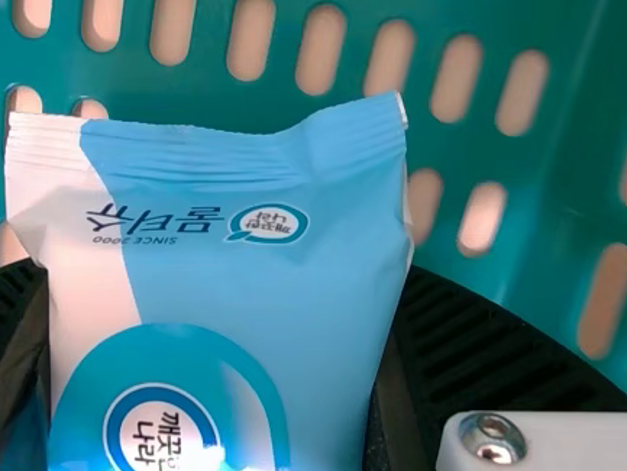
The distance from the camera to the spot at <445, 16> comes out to 0.144 metres.
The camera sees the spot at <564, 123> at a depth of 0.153 metres.
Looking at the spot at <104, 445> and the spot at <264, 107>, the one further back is the spot at <264, 107>.
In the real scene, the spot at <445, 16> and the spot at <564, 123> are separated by 0.042 metres, point to point.
